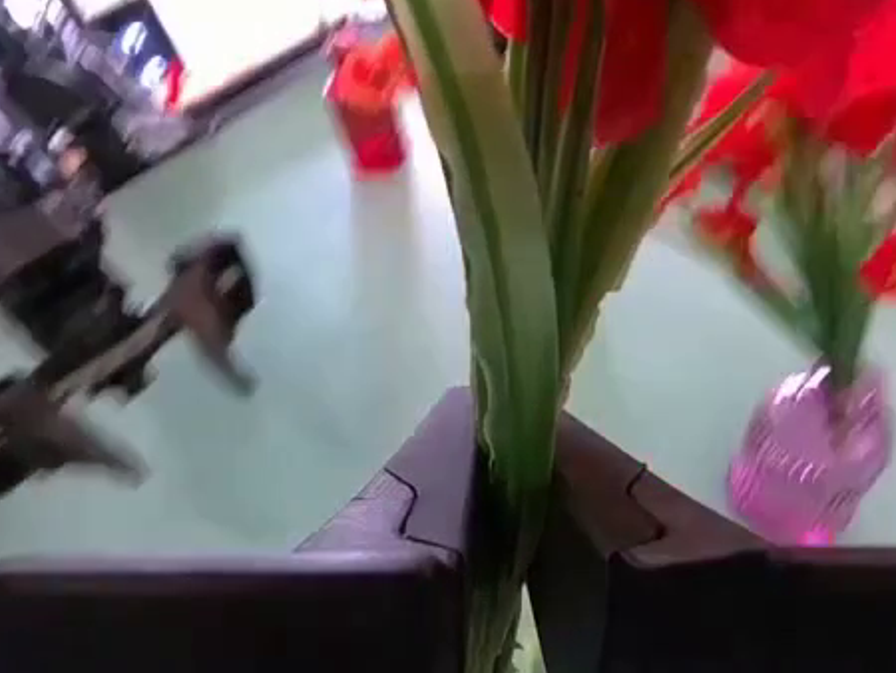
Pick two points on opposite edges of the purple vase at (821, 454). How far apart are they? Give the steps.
True size: about 6.2 cm
Endpoints: (756, 412), (871, 486)
Apparent size = sqrt((871 - 756)^2 + (486 - 412)^2) = 137 px
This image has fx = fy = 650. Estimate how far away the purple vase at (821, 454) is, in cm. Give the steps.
Distance = focal length * true size / apparent size = 650 * 6.2 / 137 = 29.4 cm
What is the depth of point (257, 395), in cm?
49.5
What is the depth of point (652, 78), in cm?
7.7
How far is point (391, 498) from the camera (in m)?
0.068
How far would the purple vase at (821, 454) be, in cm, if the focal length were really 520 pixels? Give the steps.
Distance = focal length * true size / apparent size = 520 * 6.2 / 137 = 23.5 cm
